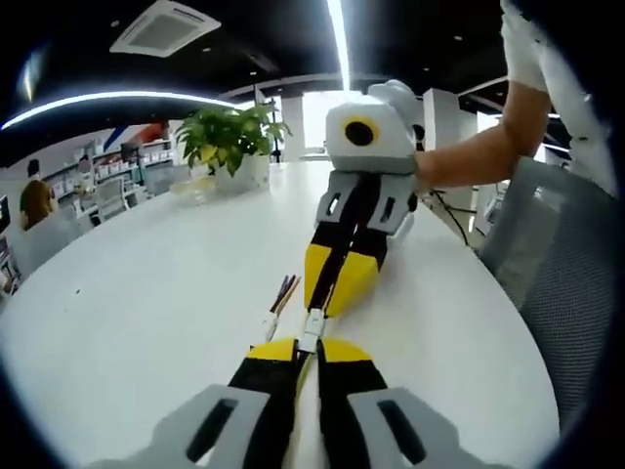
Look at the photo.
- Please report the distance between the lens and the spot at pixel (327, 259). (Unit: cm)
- About 14.8 cm
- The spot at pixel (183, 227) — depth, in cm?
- About 38.3 cm
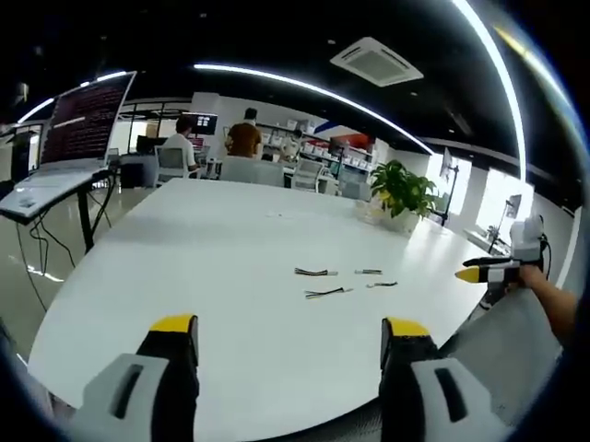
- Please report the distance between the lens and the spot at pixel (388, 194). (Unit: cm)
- About 77.6 cm
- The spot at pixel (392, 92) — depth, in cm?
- About 285.6 cm
